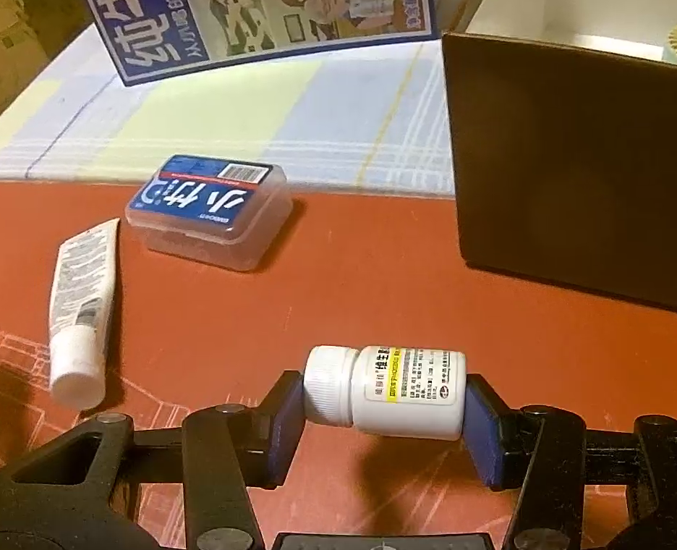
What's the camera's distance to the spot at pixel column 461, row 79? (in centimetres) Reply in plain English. Along the camera's viewing axis, the spot at pixel column 461, row 79 is 17.1 centimetres out.
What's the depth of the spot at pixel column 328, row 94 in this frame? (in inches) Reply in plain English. The depth of the spot at pixel column 328, row 94 is 14.4 inches.
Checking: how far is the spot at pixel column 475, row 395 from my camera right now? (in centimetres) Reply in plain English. In camera coordinates, the spot at pixel column 475, row 395 has a depth of 12.0 centimetres.
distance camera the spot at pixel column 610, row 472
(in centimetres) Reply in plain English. The spot at pixel column 610, row 472 lies at roughly 8.1 centimetres from the camera.
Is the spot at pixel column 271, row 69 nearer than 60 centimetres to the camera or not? Yep.
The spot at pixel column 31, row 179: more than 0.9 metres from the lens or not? Nope.
